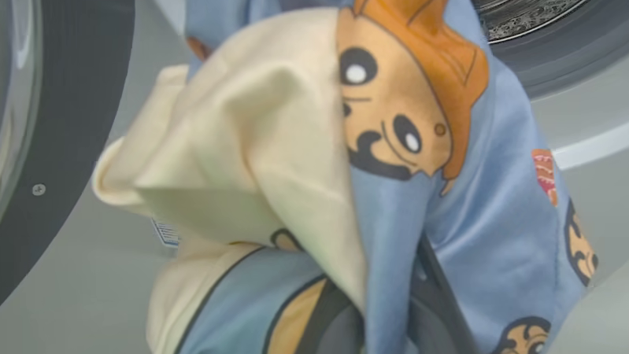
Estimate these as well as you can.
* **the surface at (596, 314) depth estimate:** 51.4 cm.
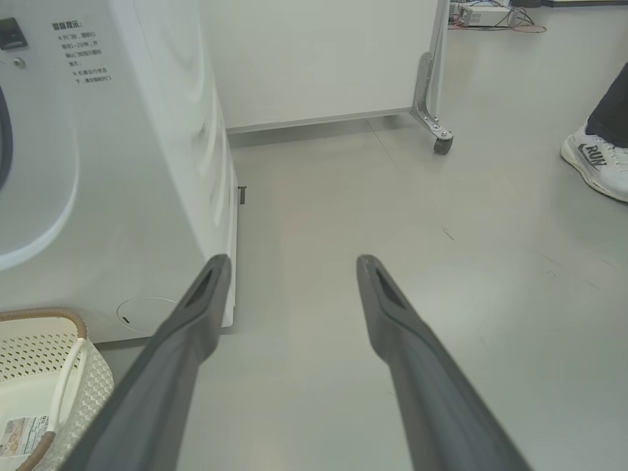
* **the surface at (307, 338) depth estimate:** 53.9 cm.
